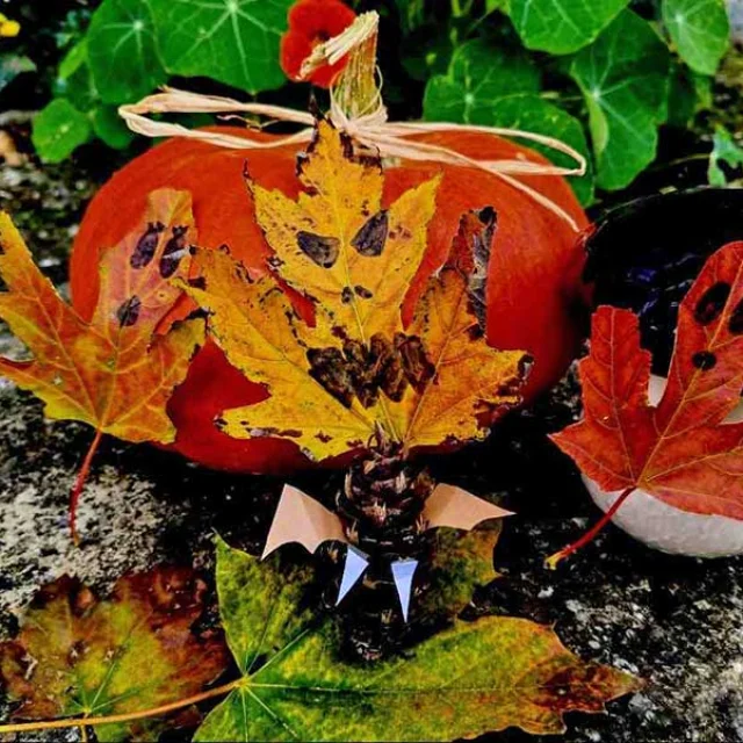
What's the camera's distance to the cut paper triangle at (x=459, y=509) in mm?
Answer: ~511 mm
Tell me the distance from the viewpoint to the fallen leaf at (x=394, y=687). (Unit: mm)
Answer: ~488 mm
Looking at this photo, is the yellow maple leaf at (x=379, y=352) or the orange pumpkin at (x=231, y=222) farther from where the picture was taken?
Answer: The orange pumpkin
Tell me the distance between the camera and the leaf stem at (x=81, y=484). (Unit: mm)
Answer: ~575 mm
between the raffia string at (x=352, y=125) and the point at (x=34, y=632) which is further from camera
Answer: The raffia string at (x=352, y=125)
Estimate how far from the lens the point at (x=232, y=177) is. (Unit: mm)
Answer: ~596 mm
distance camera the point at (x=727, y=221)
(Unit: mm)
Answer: ~555 mm
